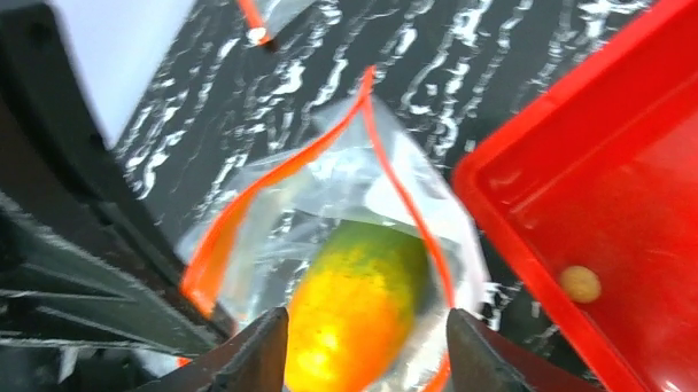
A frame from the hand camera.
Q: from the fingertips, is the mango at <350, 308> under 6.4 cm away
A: no
